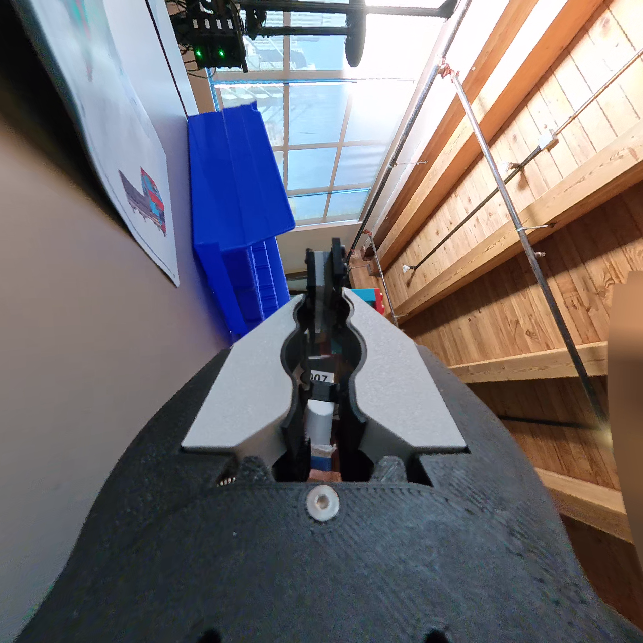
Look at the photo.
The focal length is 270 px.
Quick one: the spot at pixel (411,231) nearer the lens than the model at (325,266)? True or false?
false

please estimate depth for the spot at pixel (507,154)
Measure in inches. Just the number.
105.1

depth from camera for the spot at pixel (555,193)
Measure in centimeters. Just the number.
203.6

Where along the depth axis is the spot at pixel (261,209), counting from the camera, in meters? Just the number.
0.285

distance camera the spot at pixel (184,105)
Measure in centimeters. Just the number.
39.2

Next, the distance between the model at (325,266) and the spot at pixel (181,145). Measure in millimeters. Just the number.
316

